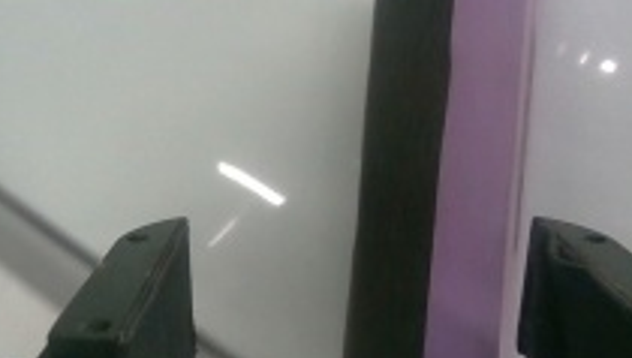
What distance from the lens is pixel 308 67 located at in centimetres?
18.1

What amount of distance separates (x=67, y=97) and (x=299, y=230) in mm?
90

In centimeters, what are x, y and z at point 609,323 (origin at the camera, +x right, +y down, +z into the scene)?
(3.6, 1.8, 7.9)

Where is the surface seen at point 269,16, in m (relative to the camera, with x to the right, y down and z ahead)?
(-0.013, -0.045, 0.187)

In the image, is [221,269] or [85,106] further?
[85,106]

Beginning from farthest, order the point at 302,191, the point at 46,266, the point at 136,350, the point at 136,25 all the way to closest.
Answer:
the point at 46,266 → the point at 136,25 → the point at 302,191 → the point at 136,350

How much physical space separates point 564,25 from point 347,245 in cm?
7.5

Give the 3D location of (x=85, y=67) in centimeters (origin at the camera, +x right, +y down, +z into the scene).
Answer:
(-7.2, -3.5, 20.6)

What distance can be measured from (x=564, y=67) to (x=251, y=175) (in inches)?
3.30

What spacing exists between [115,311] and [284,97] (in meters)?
0.116

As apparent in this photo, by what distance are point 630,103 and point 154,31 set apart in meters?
0.132

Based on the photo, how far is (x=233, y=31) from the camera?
0.190 m

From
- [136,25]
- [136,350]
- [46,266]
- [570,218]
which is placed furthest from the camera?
[46,266]

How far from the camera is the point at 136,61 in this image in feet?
0.656

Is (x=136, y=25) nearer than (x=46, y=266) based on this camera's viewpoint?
Yes

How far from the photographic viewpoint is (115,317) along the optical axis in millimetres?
72

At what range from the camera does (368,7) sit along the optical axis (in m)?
0.177

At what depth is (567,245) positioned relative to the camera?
9.2cm

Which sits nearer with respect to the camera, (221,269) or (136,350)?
(136,350)

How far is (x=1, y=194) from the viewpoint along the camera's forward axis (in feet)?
0.695

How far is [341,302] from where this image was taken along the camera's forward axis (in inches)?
6.60

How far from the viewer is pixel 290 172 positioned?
0.583ft

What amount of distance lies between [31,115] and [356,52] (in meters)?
0.109
